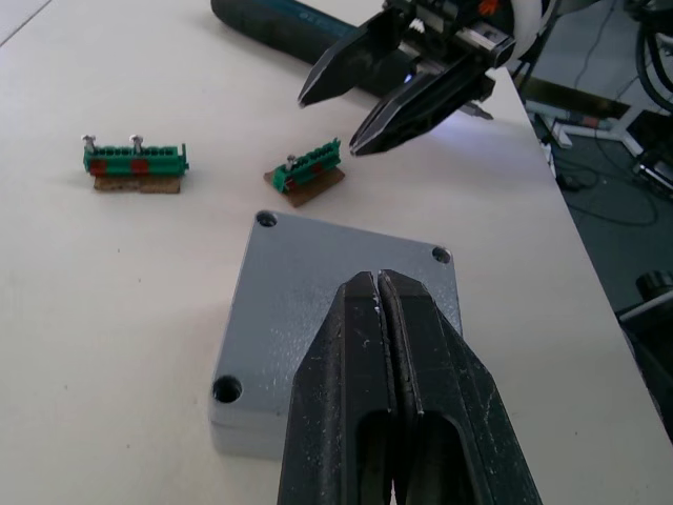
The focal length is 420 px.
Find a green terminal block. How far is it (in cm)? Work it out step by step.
Position in the image: (302, 168)
Endpoints: (272, 181), (339, 150)
Size in the image = √((339 - 272)² + (181 - 150)²) = 74 px
Physical size ≈ 4.3 cm
Distance from the camera = focal length · physical size / size in the image = 420 · 4.3 / 74 = 24.4 cm
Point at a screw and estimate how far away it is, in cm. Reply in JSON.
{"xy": [89, 139], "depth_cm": 19.8}
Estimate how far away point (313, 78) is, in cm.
23.0
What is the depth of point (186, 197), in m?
0.221
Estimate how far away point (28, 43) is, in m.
0.271
